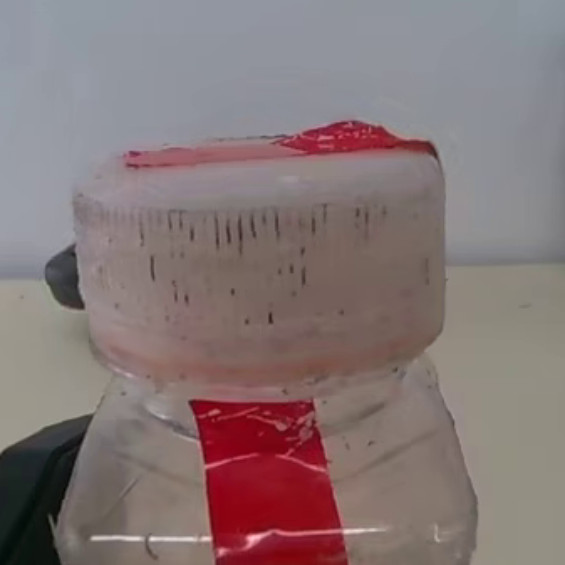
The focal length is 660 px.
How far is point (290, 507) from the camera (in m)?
0.066
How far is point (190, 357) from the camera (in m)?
0.064
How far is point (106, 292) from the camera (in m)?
0.062
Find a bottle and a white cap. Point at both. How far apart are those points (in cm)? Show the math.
Bottle: pixel (267, 517), depth ≈ 6.5 cm
White cap: pixel (279, 260), depth ≈ 6.1 cm
Gap across the image ≈ 2.5 cm
Depth gap = 6.5 − 6.1 = 0.4 cm
Distance = √(gap across the image² + depth gap²) = √(2.5² + 0.4²) = 2.5 cm
